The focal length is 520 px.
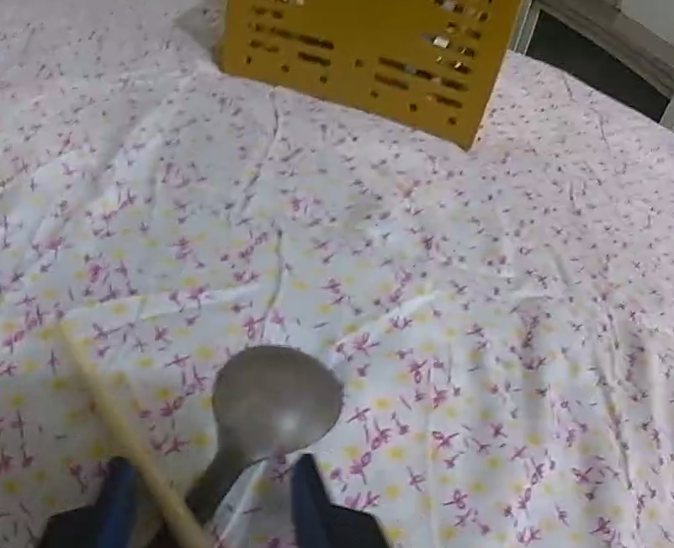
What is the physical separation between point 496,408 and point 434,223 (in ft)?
0.29

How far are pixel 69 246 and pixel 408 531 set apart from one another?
145mm

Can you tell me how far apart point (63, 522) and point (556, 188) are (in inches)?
11.38

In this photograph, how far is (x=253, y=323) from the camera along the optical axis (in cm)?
16.2

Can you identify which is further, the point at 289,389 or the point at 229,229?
the point at 229,229

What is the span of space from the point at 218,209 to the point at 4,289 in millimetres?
85

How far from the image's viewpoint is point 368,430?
0.15 m

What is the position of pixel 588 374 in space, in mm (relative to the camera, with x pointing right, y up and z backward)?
(102, -35, -187)

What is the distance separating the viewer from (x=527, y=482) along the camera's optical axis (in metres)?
0.15

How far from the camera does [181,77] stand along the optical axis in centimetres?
26.7

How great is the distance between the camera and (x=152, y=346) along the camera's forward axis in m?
0.15

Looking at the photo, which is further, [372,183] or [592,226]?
[592,226]

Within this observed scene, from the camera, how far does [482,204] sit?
246 mm

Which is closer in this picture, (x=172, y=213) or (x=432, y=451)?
(x=432, y=451)

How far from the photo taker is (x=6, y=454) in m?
0.11

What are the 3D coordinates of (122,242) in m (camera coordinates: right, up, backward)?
(-0.075, 0.012, -0.172)

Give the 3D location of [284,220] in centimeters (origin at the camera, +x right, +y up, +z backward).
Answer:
(-2.0, 2.1, -19.9)

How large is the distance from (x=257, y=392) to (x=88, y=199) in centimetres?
10.5

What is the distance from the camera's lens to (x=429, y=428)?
152 millimetres

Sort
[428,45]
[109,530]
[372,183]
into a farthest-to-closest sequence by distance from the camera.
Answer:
[428,45]
[372,183]
[109,530]

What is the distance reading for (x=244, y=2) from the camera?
0.26 meters

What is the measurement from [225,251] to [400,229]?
7.4 centimetres

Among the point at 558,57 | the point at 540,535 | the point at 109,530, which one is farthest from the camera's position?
the point at 558,57
